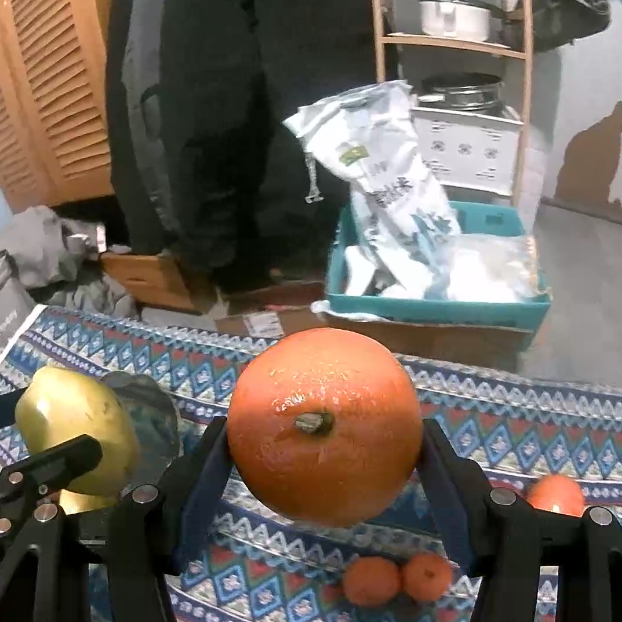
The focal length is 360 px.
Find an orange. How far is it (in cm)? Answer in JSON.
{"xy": [324, 425], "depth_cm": 9.0}
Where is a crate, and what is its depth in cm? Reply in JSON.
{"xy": [478, 218], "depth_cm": 63.9}
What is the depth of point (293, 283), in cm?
87.8
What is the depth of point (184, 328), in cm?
47.3
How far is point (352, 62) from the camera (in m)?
0.506
